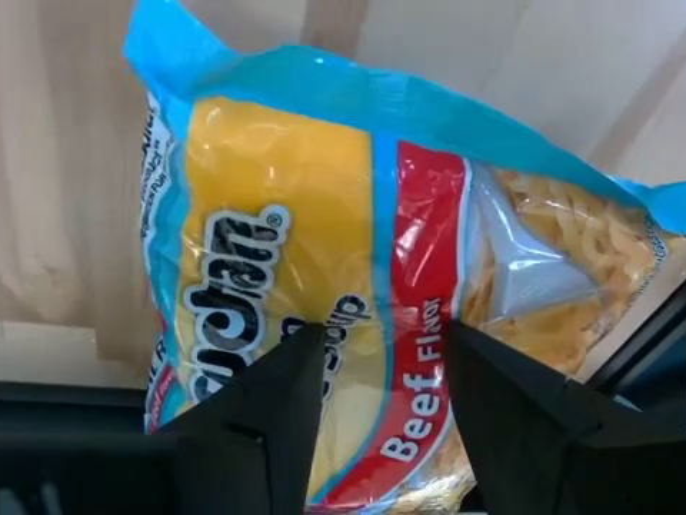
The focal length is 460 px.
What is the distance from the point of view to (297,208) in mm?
81

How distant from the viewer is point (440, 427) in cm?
11.2

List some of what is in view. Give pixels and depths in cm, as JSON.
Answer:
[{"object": "blue-edged yellow Maruchan beef packet", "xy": [363, 272], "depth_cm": 8.9}]

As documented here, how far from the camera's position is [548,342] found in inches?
4.13

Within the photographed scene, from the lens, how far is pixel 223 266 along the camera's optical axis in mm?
86

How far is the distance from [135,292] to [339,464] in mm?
68

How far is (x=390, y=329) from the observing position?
0.10 metres

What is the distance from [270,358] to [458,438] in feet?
0.20

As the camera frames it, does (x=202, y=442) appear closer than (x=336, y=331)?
Yes

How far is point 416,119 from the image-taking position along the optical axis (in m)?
0.08

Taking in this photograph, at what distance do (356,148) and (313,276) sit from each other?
1.02 inches

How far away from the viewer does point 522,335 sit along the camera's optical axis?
4.05 inches

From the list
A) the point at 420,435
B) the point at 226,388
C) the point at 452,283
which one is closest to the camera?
the point at 226,388

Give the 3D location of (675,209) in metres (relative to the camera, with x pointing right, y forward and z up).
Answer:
(0.065, 0.090, 0.009)

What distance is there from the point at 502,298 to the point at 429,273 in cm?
1.8

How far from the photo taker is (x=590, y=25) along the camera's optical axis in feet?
0.28

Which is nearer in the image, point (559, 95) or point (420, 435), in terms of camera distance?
point (559, 95)

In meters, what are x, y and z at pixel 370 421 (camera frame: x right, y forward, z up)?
(0.007, 0.111, -0.039)
